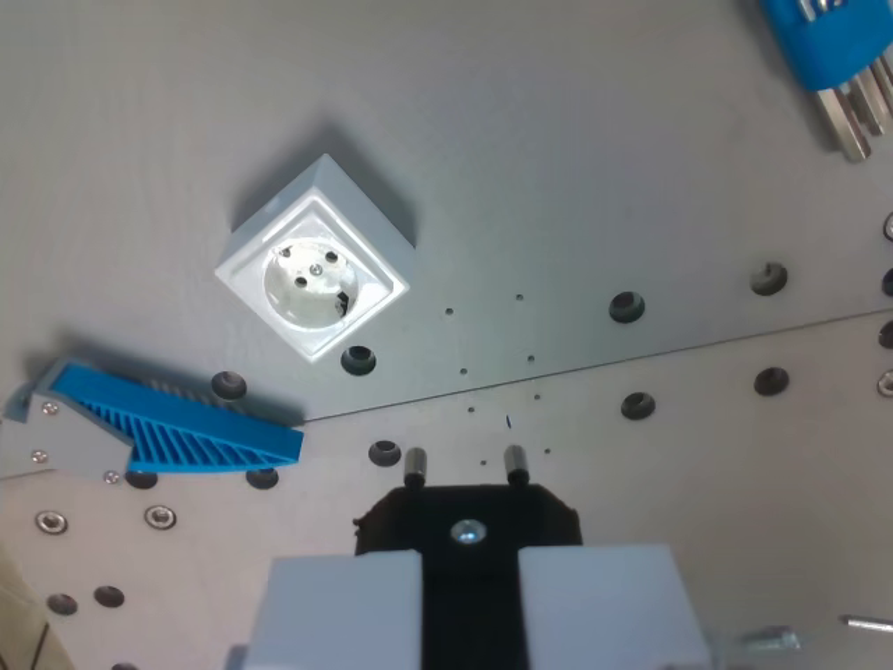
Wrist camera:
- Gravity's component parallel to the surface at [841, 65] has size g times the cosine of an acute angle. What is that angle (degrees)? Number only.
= 82
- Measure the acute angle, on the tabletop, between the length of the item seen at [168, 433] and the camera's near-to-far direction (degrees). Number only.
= 67
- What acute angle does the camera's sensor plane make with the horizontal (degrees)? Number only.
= 29
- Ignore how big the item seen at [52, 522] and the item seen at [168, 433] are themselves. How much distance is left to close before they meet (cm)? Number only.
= 9.2
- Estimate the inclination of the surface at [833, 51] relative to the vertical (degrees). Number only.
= 79
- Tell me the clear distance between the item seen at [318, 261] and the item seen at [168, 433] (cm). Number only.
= 7.0
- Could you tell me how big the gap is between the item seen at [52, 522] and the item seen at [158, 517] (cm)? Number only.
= 4.5
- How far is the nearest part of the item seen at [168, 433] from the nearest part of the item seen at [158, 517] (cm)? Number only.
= 6.1
